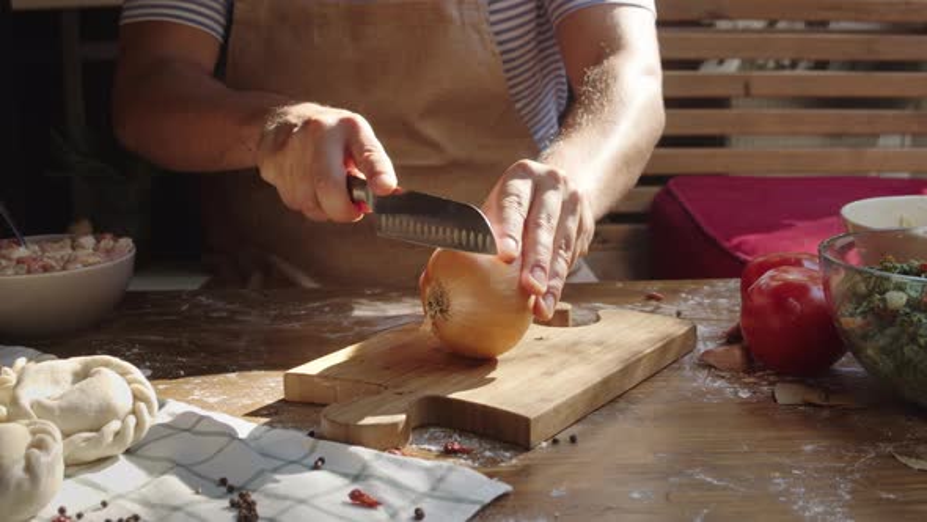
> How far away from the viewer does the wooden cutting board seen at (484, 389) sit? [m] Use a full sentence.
The wooden cutting board seen at (484, 389) sits 1.260 metres from the camera.
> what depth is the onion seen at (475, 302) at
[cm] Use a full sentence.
Relative to the camera, the onion seen at (475, 302) sits at a depth of 130.9 centimetres.
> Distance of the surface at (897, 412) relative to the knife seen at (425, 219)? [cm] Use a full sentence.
The knife seen at (425, 219) and the surface at (897, 412) are 41.6 centimetres apart.
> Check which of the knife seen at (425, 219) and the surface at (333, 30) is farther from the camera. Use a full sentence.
When the knife seen at (425, 219) and the surface at (333, 30) are compared by camera distance, the farther is the surface at (333, 30).
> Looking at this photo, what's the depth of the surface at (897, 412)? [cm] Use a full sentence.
In this image, the depth of the surface at (897, 412) is roughly 125.7 centimetres.
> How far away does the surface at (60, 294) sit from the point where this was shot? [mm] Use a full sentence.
The camera is separated from the surface at (60, 294) by 1416 millimetres.
